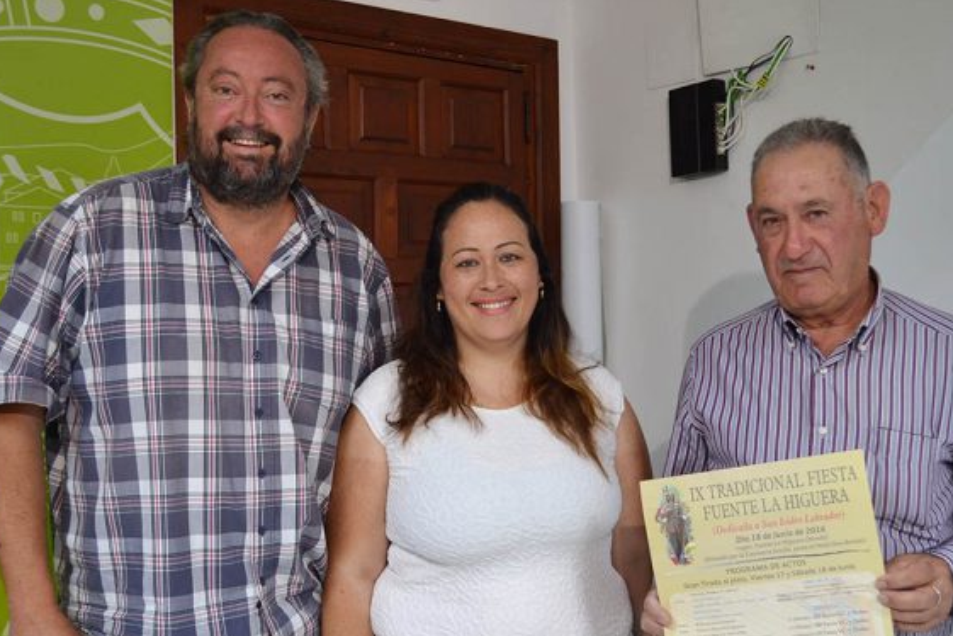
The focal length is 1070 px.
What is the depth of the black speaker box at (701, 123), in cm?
300.4
